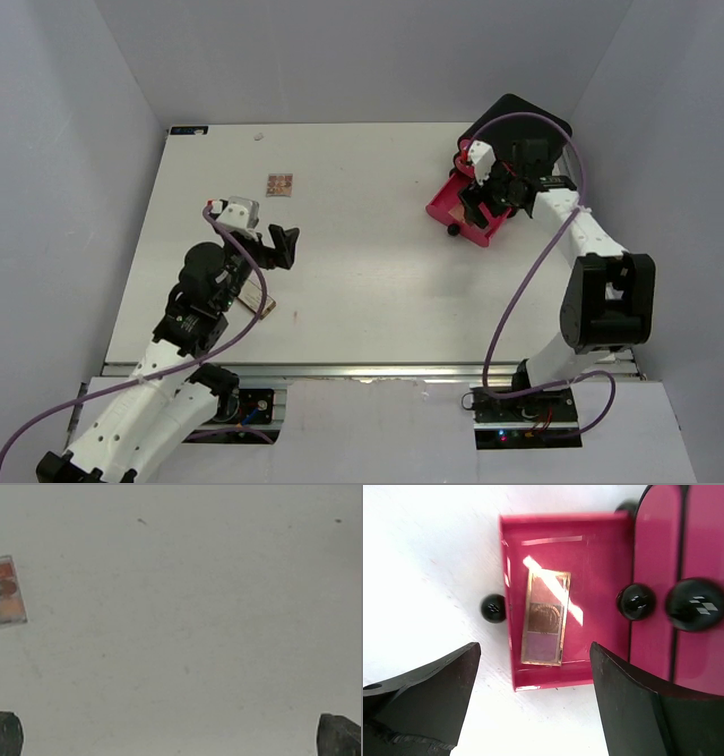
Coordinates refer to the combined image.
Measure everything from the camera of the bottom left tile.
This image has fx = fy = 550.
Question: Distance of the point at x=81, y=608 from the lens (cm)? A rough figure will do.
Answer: Looks like 48 cm.

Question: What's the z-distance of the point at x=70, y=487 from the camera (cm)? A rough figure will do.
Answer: About 57 cm from the camera.

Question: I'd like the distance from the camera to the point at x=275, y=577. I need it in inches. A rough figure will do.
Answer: Around 20 in.

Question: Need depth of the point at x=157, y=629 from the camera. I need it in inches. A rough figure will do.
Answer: That's 19 in.

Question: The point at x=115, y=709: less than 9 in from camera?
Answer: Nope.

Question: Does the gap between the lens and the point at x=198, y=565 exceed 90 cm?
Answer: Nope.

